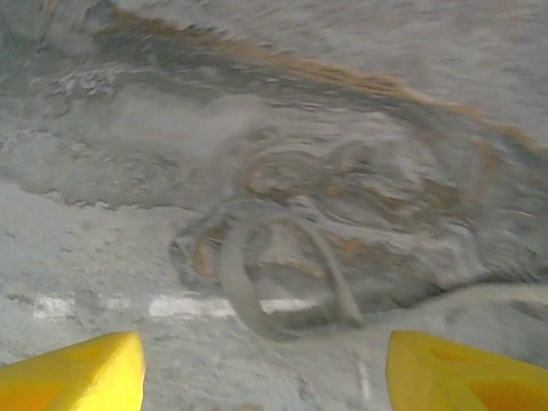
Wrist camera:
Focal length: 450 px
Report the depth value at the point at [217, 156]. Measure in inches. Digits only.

4.6

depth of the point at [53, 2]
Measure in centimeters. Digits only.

9.6

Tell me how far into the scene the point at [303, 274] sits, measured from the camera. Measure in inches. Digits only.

5.4

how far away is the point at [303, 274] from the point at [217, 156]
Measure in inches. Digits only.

1.8

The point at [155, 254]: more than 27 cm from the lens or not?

no

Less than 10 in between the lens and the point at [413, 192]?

yes

